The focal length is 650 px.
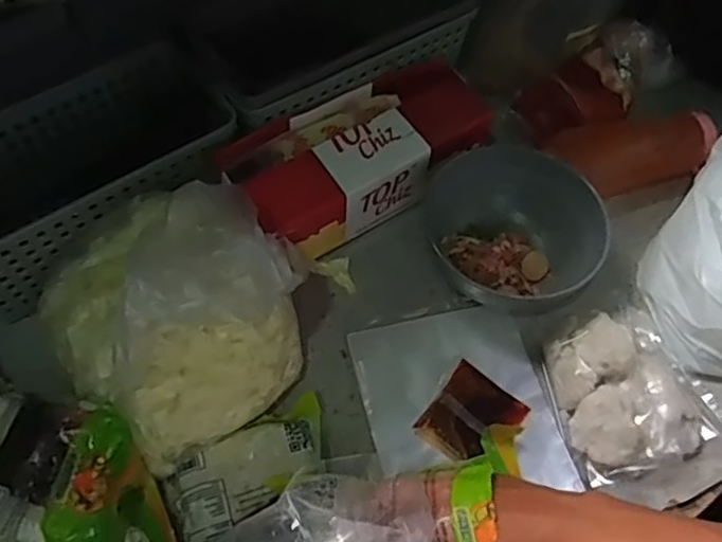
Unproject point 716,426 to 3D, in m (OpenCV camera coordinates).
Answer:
(0.297, 0.130, 0.540)

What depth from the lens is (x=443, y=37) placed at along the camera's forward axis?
0.66 metres

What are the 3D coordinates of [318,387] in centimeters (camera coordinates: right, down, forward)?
(-3.8, 10.2, 56.6)

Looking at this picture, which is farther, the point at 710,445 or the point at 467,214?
the point at 467,214

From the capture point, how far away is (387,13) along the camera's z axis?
2.495ft

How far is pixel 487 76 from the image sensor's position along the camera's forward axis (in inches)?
28.73

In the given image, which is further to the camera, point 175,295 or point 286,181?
point 286,181

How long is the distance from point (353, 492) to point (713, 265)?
351 mm

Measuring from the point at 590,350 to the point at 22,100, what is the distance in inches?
21.47

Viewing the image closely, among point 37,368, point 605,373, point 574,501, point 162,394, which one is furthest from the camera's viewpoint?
point 37,368

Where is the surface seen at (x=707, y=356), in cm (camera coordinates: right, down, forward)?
(29.8, 7.3, 55.6)

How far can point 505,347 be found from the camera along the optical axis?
1.911 feet

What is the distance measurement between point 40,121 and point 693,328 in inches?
23.85

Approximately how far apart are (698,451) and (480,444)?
0.18m

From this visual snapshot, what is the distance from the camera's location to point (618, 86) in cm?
69.5

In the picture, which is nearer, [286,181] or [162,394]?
[162,394]

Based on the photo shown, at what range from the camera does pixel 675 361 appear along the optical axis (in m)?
0.57

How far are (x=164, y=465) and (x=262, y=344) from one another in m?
0.12

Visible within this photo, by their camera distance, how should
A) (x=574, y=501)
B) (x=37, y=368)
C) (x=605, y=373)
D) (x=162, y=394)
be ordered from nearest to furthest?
(x=574, y=501) → (x=162, y=394) → (x=605, y=373) → (x=37, y=368)

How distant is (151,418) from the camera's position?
485mm

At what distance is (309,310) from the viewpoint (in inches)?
23.89

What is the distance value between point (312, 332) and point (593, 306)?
253 millimetres

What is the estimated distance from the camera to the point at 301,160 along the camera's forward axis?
22.79 inches
